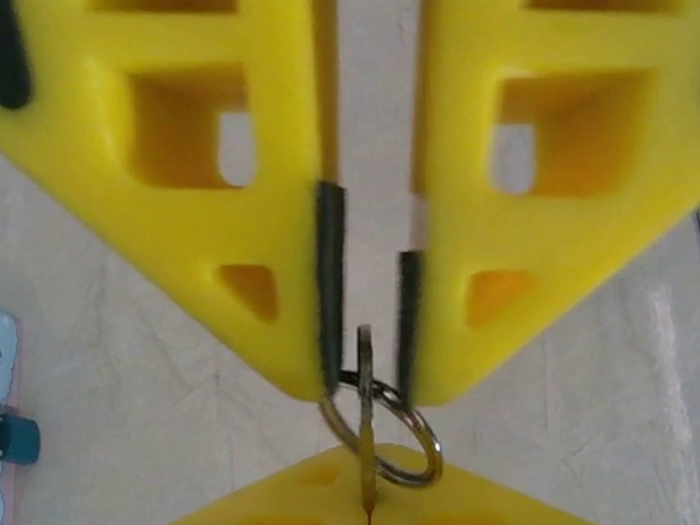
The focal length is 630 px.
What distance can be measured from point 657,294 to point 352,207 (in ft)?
0.618

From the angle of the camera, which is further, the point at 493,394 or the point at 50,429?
the point at 50,429

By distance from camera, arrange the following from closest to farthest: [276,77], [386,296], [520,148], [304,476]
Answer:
[276,77] < [304,476] < [386,296] < [520,148]

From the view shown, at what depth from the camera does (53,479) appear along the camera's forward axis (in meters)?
0.358

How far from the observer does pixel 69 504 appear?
351 millimetres

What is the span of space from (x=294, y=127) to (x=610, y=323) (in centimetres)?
34.4

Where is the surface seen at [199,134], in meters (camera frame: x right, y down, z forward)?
(-0.015, -0.013, 0.065)

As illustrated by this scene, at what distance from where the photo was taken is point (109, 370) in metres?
0.381

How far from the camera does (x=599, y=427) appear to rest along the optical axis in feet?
1.083

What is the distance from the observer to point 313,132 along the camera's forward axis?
1.81 inches

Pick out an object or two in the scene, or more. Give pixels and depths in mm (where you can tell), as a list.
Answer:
- silver ring [418,456]
- tiny blue padlock [8,435]: 345 mm
- small key [366,418]

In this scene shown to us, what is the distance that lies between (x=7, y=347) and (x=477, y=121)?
1.320 ft

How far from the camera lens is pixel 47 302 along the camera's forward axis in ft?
1.330

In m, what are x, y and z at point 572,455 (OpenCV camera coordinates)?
(0.116, 0.100, 0.327)

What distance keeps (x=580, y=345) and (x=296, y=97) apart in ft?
1.103

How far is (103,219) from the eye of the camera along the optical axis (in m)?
0.050

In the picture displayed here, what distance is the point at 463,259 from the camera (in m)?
0.049

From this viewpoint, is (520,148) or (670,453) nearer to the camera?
(670,453)
